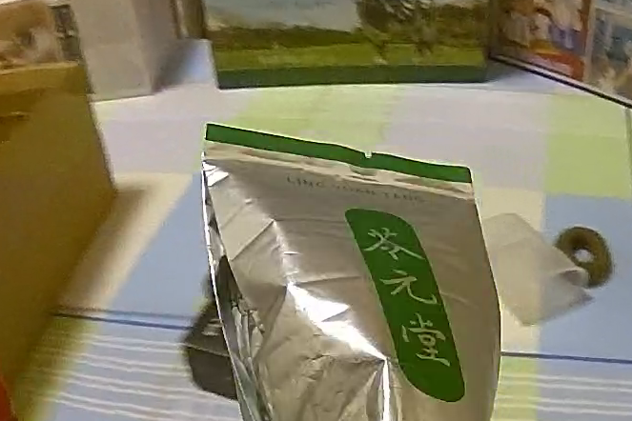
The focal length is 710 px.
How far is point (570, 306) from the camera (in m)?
0.464
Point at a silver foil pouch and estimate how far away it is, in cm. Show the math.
Location: (352, 277)
Edges: (243, 413), (494, 388)
Size in the image = √((494 − 243)² + (413 − 388)²) = 252 px
True size ≈ 5.0 cm
Distance = focal length × true size ÷ size in the image = 710 × 5.0 ÷ 252 = 14.1 cm
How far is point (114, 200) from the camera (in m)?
0.575
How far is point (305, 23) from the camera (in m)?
0.648
